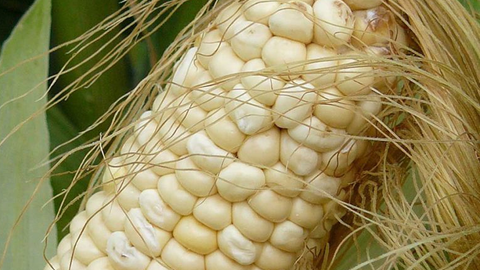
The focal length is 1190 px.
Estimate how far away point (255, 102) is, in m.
0.227
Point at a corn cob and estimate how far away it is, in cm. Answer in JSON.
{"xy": [240, 157], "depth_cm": 23.1}
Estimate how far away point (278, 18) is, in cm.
22.5
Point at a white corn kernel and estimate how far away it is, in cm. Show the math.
Location: (317, 135)
Endpoints: (290, 129), (344, 140)
Span in pixels = sqrt((344 - 290)**2 + (140 - 129)**2) = 55 px
Actual span ~ 1.0 cm
Depth = focal length * actual span / span in pixels = 1190 * 1.0 / 55 = 21.6 cm
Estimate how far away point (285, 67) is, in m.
0.223
